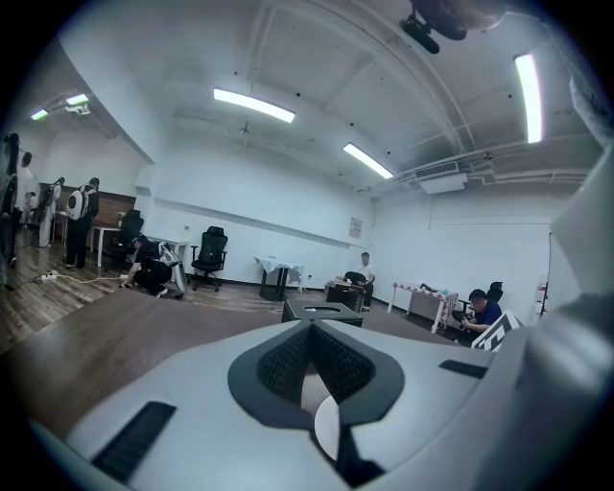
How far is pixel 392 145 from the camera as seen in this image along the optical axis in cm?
246.9

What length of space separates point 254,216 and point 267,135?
6.276 feet

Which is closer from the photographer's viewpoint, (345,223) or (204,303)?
(204,303)

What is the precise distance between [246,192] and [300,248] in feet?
6.237

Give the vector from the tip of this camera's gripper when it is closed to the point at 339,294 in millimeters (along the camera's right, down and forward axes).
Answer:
(507, 815, 2403)

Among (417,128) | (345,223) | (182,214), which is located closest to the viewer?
(417,128)

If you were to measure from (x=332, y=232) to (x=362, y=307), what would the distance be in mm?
2100

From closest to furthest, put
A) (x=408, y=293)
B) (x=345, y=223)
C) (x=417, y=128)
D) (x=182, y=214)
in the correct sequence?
(x=417, y=128)
(x=182, y=214)
(x=408, y=293)
(x=345, y=223)

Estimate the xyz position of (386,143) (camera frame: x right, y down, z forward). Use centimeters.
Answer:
(159.7, -218.9, 248.6)

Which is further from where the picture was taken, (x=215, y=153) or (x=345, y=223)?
(x=345, y=223)

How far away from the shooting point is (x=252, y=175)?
304.2cm

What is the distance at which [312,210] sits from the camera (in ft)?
12.223

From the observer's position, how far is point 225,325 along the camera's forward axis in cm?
41.3

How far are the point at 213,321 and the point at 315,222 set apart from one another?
3525 mm

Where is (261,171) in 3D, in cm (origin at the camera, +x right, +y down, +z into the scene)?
(-115.8, -178.9, 311.2)

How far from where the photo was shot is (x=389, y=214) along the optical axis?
4.095m

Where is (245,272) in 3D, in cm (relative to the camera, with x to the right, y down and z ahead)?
(-150.2, 60.3, 314.9)

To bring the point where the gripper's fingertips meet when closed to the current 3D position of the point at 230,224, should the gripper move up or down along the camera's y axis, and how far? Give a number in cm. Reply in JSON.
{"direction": "up", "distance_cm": 54.0}

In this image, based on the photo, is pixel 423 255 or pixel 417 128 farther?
pixel 423 255

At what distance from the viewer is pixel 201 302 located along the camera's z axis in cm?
184.9

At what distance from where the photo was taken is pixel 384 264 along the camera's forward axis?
4.017 meters

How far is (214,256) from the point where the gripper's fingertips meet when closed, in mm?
3179

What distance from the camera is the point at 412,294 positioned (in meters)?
3.112

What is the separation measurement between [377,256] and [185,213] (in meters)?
5.171

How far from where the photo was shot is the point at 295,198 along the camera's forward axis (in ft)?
11.545

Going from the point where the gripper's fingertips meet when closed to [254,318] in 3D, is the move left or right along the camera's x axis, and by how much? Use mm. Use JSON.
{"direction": "left", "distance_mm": 227}

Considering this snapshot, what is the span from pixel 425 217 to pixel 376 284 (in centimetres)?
234.3
